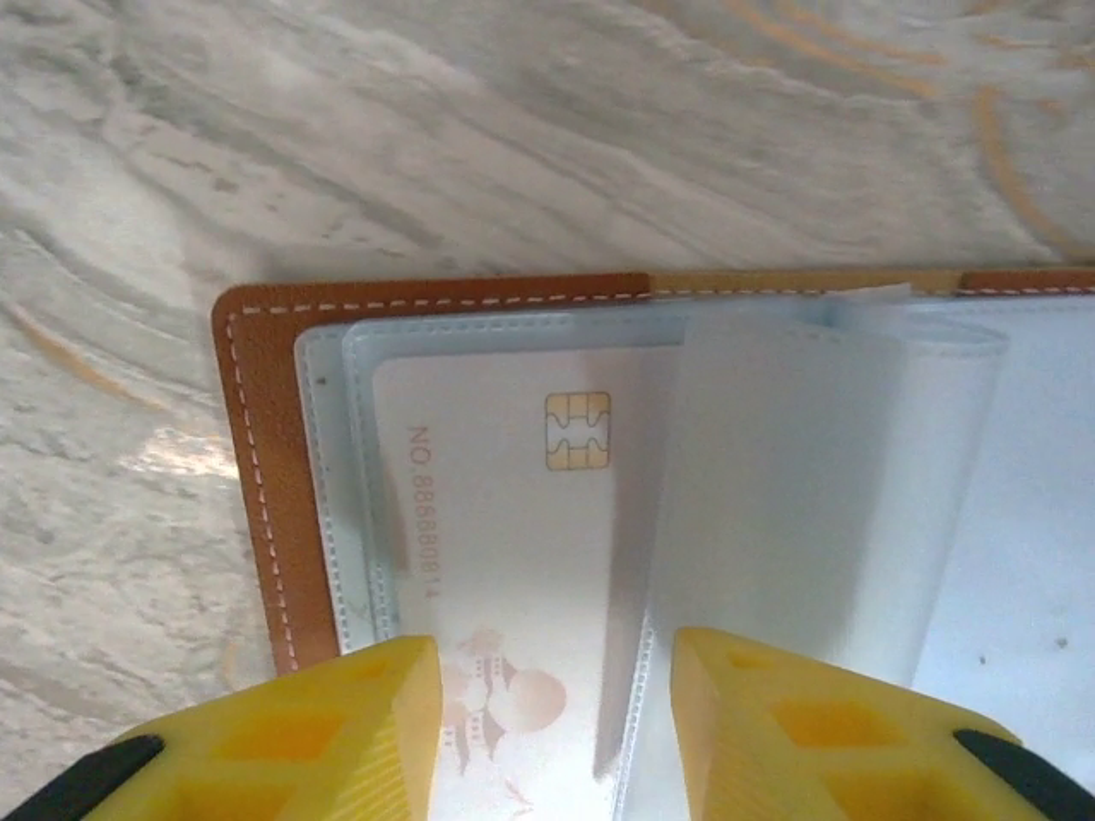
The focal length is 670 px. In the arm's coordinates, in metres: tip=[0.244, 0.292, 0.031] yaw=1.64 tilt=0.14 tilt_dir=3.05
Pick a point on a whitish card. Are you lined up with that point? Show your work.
Whitish card: pixel (498, 515)
Where the gripper would land: (555, 621)
Error right in the image ≈ -0.008 m
Error up in the image ≈ 0.019 m
Image right, in the arm's axes = (cos(yaw), sin(yaw)) = (cos(1.64), sin(1.64)) = (-0.069, 0.998)
Image up, in the arm's axes = (-sin(yaw), cos(yaw)) = (-0.998, -0.069)
Move = error right × image right + error up × image up = -0.008 × (-0.069, 0.998) + 0.019 × (-0.998, -0.069) = (-0.018, -0.009) m
New position = tip + move = (0.244, 0.292) + (-0.018, -0.009) = (0.226, 0.283) m
Distance to move = √((-0.018)² + (-0.009)²) = 0.02012 m
Lined up (within 0.02 m)? 0.02012 ≥ 0.02, so no
